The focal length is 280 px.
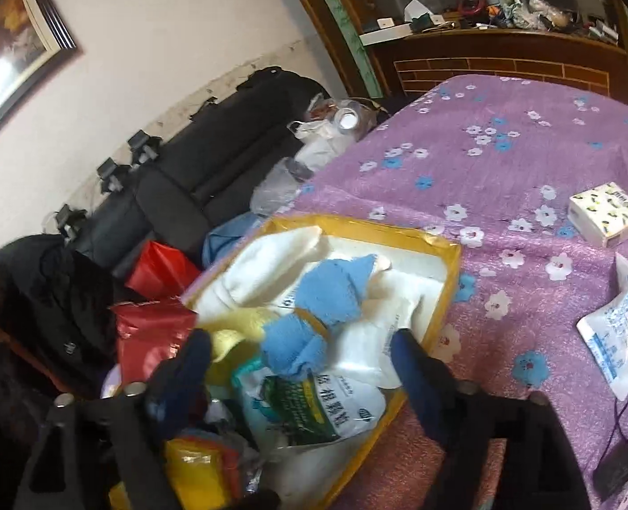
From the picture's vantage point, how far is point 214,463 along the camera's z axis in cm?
9.0

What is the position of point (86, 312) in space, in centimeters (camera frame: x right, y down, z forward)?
(-44.1, 11.1, 38.9)

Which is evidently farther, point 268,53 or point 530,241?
point 268,53

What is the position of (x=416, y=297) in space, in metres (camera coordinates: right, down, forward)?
(0.073, 0.030, 0.184)

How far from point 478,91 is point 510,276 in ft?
1.401

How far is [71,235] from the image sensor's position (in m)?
0.789

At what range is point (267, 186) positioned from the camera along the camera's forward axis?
884mm

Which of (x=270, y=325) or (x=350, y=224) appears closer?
(x=270, y=325)

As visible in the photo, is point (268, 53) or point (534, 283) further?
point (268, 53)

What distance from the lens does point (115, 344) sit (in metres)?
0.412

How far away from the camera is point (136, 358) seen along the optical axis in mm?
151

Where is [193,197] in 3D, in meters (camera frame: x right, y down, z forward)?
(-0.473, -0.226, 0.988)

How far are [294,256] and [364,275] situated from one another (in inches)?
3.10

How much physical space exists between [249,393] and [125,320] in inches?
4.35

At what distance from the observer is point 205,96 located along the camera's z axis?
43.84 inches

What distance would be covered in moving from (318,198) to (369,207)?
0.219 feet

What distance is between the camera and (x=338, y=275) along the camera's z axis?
0.499ft

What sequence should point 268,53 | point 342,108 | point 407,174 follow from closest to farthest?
point 407,174
point 342,108
point 268,53

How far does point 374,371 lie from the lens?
5.28 inches

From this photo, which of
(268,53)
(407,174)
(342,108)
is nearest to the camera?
(407,174)

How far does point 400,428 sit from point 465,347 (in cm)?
6.4

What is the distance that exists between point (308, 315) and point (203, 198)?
0.998 m

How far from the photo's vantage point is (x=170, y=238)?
0.933 meters
